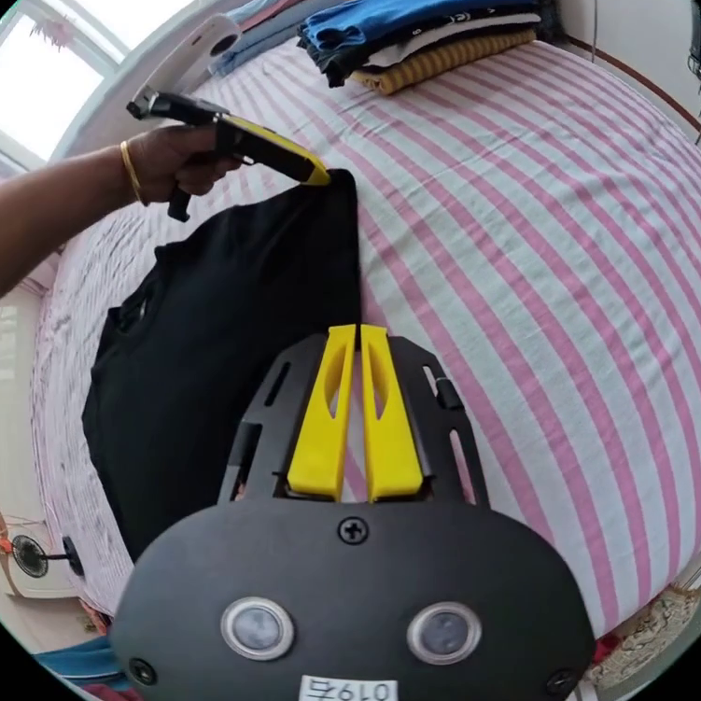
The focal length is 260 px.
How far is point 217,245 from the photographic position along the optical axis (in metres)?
0.36

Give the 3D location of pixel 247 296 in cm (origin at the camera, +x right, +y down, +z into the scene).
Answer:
(-13.3, -6.8, 31.8)

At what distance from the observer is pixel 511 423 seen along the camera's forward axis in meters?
0.19

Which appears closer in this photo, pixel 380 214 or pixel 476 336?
pixel 476 336

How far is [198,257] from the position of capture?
14.92 inches

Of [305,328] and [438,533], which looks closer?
[438,533]

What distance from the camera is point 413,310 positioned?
24.4 cm

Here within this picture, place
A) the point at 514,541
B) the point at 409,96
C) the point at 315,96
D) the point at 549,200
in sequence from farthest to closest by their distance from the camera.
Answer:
1. the point at 315,96
2. the point at 409,96
3. the point at 549,200
4. the point at 514,541

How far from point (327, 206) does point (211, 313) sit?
21.6 centimetres

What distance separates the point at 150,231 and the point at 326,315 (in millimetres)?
604

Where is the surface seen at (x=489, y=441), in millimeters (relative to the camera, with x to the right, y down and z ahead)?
(117, 79, 197)

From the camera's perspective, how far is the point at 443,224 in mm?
245

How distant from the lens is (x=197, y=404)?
0.32 metres

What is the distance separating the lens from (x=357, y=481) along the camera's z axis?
0.760ft

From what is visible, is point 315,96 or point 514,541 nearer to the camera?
point 514,541

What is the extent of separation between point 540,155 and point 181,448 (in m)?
0.61

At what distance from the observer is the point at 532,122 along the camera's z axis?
0.689 feet

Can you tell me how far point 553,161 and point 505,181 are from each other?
7.6 cm

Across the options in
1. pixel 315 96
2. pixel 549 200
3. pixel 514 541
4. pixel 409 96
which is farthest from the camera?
pixel 315 96

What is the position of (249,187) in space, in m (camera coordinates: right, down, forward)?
(-0.183, -0.287, 0.391)

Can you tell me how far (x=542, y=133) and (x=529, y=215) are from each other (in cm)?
15.2

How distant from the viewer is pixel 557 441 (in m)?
0.17

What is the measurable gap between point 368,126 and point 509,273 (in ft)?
1.07
